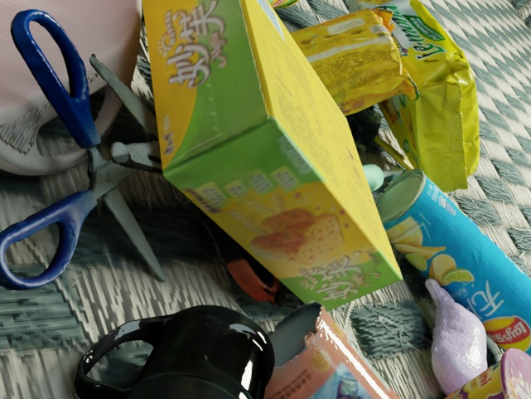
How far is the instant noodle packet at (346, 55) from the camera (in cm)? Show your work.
Edge pixels: (297, 45), (392, 14)
Physical span ≈ 9.1 cm
Span in the image = √((392 − 297)² + (45 − 14)²) = 100 px
Focal length ≈ 760 px
Depth = focal length × physical span ÷ span in the image = 760 × 9.1 ÷ 100 = 69.2 cm
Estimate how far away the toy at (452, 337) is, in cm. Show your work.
Edge pixels: (437, 281), (446, 394)
Physical span ≈ 9.6 cm
Span in the image = √((446 − 437)² + (394 − 281)²) = 113 px
Depth = focal length × physical span ÷ span in the image = 760 × 9.6 ÷ 113 = 64.6 cm
